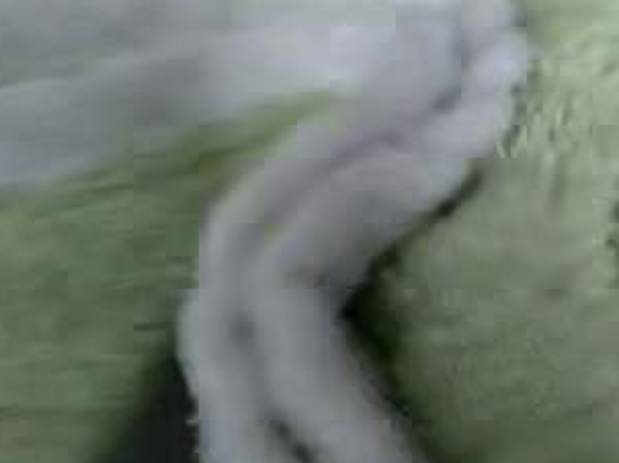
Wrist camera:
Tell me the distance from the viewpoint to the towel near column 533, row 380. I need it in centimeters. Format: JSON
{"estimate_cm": 6.5}
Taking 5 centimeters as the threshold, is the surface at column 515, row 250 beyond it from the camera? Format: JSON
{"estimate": true}
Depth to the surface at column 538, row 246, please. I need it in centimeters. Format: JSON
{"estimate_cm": 6.8}
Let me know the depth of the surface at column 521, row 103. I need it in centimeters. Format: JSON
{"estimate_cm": 7.5}
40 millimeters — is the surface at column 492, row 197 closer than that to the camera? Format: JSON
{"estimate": false}
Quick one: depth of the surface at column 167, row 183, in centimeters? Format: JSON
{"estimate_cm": 8.3}
